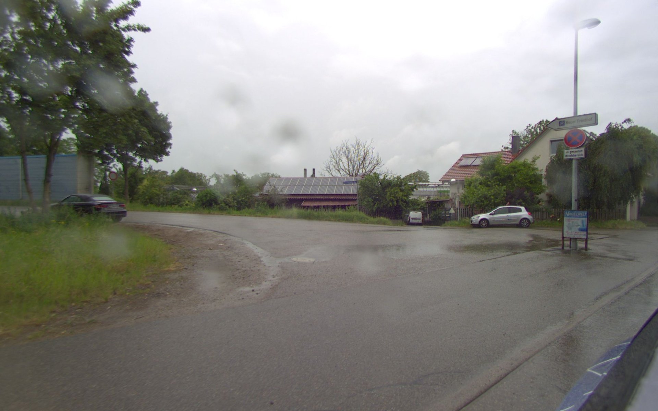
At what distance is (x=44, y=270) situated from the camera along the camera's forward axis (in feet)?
16.0

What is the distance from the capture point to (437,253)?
9289mm

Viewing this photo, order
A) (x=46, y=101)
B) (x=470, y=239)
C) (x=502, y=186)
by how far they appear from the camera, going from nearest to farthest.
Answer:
(x=46, y=101) < (x=470, y=239) < (x=502, y=186)

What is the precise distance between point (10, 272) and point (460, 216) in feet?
86.8

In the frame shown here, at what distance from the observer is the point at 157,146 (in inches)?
1140

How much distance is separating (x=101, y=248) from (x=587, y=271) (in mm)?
9931

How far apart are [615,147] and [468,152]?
54.9 feet

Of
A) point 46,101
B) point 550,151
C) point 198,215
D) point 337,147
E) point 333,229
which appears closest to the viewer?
point 46,101

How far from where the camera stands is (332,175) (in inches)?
1611

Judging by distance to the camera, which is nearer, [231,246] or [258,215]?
[231,246]

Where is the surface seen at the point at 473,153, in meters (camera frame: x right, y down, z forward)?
(16.92, -5.27, 38.56)

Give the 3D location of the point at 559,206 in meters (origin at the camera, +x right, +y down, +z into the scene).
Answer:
(17.94, 0.34, 25.94)

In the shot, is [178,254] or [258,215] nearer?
[178,254]

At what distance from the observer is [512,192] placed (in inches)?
1024

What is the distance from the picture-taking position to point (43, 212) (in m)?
12.7

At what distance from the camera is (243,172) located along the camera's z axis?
3501 centimetres

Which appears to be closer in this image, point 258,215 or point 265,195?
point 258,215

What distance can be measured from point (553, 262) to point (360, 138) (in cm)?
3105

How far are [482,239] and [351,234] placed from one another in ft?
16.2

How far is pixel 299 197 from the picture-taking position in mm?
32971

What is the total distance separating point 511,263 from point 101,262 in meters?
8.62

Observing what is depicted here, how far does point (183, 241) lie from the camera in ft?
36.6

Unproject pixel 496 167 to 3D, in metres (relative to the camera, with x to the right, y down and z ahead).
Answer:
(14.44, -2.76, 28.60)
